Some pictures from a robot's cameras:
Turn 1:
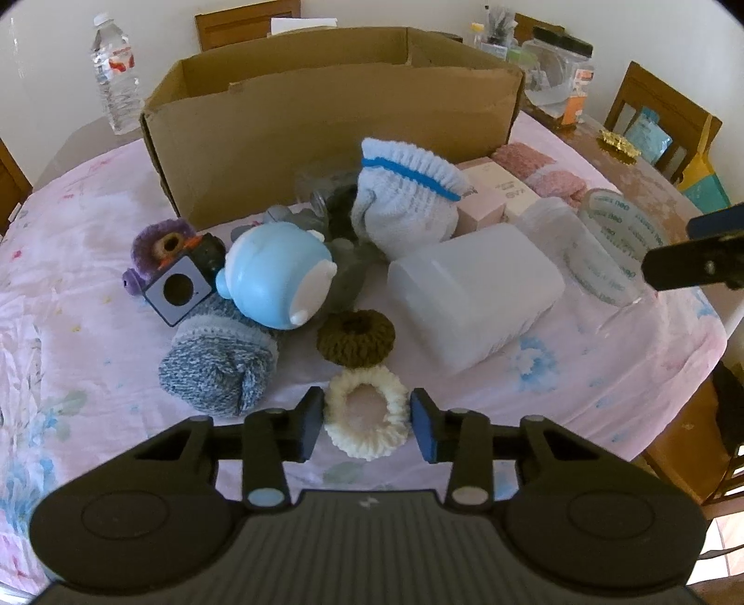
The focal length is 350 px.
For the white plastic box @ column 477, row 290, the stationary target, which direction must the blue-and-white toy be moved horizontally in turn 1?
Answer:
right
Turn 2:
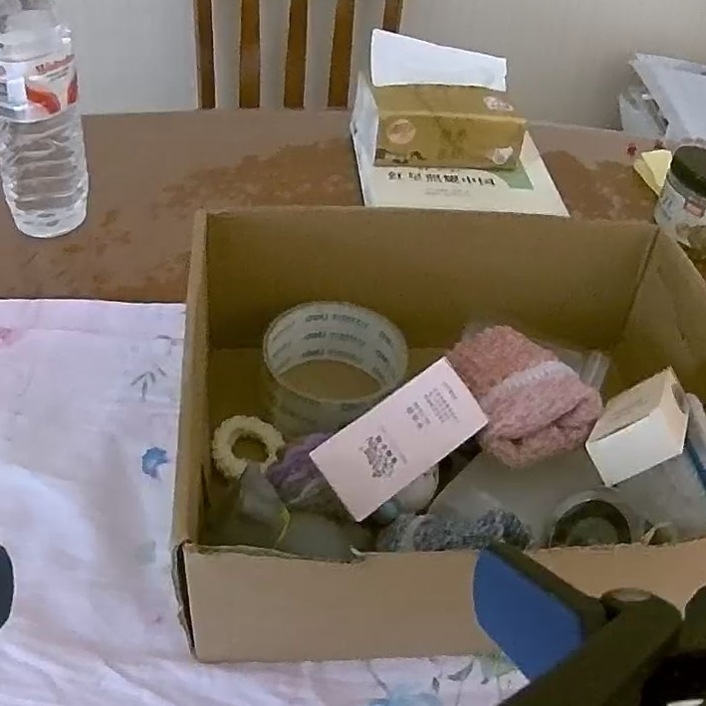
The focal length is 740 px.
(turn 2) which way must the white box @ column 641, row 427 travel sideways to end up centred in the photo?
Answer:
left
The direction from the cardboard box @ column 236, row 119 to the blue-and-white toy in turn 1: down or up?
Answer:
down
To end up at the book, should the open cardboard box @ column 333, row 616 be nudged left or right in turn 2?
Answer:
right
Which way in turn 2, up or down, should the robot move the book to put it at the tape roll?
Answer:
down
